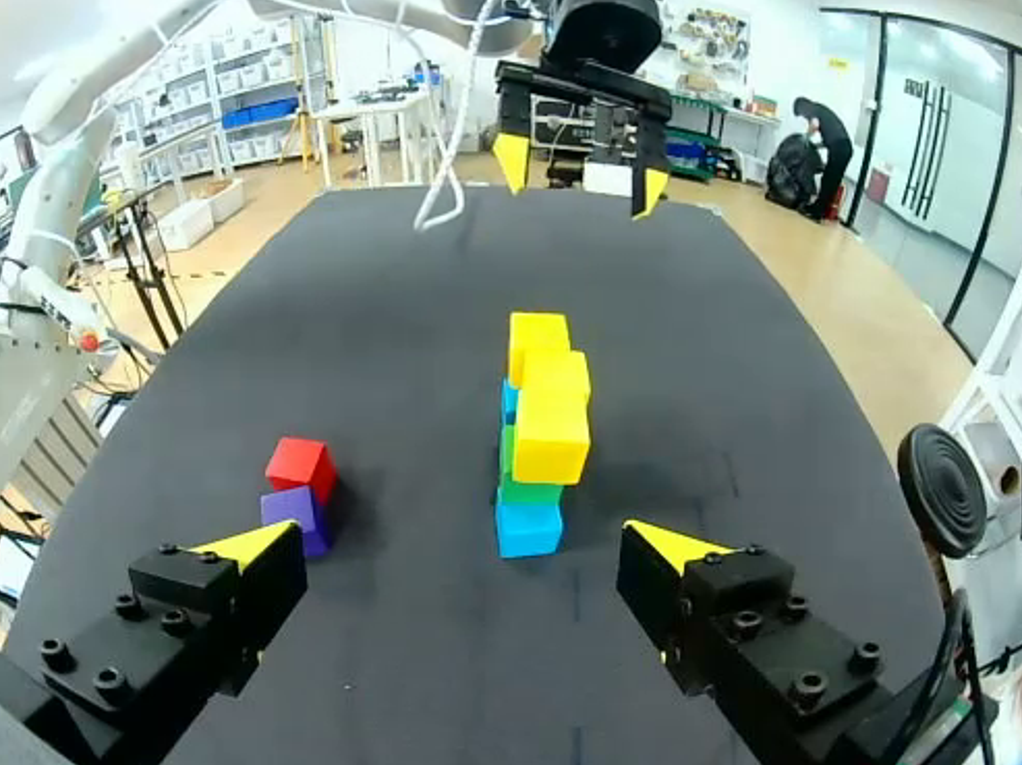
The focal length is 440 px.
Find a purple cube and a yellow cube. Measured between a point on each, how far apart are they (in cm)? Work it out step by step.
Purple cube: at (291, 504), depth ~ 21.4 cm
Yellow cube: at (550, 421), depth ~ 18.1 cm
Difference across the image ~ 14.0 cm
Depth difference = 21.4 - 18.1 = 3.3 cm
Straight-line distance = sqrt(difference across the image**2 + depth difference**2) = sqrt(14.0**2 + 3.3**2) = 14.4 cm
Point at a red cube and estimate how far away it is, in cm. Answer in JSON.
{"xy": [301, 463], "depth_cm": 23.6}
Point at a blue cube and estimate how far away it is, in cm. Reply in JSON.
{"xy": [527, 525], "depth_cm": 20.9}
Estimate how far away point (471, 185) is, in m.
0.665
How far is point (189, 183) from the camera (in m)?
3.668
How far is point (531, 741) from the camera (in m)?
0.148
